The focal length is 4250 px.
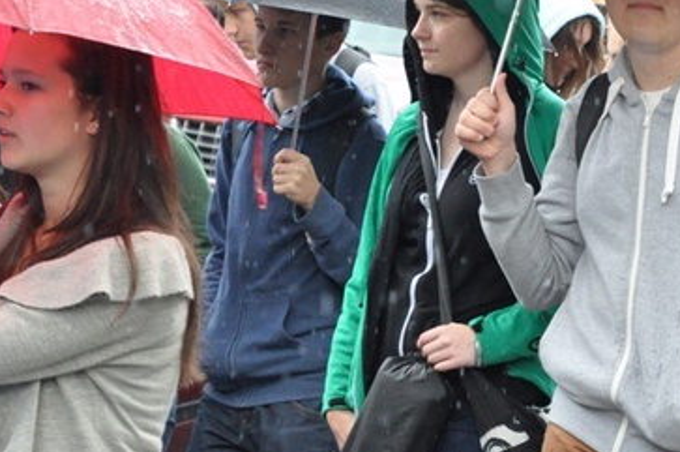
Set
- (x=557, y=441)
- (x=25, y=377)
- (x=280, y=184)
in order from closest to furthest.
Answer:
(x=25, y=377), (x=557, y=441), (x=280, y=184)

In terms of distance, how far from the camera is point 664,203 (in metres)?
8.48

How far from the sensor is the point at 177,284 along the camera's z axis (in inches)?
296

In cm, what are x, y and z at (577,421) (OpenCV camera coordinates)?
(49, 40, 874)

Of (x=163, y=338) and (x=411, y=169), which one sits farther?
(x=411, y=169)

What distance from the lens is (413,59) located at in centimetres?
1018

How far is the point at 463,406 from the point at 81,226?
217cm

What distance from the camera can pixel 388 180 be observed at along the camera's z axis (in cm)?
1023

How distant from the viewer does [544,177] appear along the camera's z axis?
9181 millimetres

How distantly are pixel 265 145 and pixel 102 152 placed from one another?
4082 mm

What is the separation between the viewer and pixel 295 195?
11.0 meters

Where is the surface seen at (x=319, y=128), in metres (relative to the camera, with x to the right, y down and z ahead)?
(-0.06, -0.27, 11.68)

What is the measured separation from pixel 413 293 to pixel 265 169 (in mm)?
1871

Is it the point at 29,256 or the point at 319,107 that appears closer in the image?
the point at 29,256

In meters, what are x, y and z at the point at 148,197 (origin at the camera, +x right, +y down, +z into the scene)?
(-0.35, -0.05, 7.70)

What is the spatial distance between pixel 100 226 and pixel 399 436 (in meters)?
2.02

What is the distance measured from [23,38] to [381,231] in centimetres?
255

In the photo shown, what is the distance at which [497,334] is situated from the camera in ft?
31.0

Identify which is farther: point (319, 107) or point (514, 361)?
point (319, 107)

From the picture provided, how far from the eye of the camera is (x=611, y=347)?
855cm

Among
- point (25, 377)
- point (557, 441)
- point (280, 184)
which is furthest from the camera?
point (280, 184)

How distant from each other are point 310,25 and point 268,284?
0.73 m

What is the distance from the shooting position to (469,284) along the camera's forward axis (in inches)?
382
